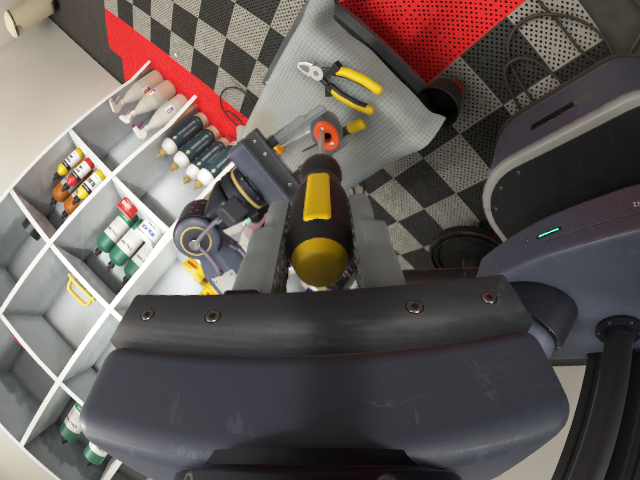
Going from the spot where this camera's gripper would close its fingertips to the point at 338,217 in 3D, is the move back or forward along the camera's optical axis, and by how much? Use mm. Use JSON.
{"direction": "back", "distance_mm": 32}

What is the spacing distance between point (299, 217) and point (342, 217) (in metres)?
0.019

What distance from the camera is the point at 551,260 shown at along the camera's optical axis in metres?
0.312

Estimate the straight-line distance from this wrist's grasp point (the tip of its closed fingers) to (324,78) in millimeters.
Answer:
325

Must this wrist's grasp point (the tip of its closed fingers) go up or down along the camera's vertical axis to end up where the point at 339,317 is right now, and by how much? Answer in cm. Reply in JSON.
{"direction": "down", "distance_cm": 3.3}

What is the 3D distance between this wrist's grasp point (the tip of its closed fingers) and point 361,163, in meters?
0.373

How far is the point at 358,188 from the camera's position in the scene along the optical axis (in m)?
1.104

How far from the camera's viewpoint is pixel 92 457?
2.453ft

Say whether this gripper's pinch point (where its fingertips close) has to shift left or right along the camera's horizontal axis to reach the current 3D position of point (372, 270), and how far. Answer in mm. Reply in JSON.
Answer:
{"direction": "right", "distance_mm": 18}

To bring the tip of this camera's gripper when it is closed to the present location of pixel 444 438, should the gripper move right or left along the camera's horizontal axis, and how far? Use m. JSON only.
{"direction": "right", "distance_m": 0.021}

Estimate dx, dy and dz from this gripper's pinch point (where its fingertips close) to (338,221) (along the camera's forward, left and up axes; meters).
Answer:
(-0.035, -0.008, -0.007)

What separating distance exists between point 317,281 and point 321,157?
0.105m

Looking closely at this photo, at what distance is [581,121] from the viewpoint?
0.297 metres

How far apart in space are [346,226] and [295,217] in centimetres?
2.3

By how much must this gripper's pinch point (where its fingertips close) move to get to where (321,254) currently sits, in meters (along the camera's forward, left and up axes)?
(-0.045, 0.000, -0.020)

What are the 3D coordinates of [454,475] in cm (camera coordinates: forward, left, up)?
(3.9, -2.4, -4.2)

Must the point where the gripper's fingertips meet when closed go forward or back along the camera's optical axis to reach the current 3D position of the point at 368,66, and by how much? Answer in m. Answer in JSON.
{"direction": "forward", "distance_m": 0.223}

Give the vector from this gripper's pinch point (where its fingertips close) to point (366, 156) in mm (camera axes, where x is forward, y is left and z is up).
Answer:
(327, -77, 124)

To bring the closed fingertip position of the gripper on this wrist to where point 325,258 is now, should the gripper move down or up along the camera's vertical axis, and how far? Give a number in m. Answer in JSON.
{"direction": "down", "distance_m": 0.022}

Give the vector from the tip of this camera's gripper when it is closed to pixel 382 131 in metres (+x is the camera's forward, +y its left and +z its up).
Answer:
(0.268, -0.094, 0.148)
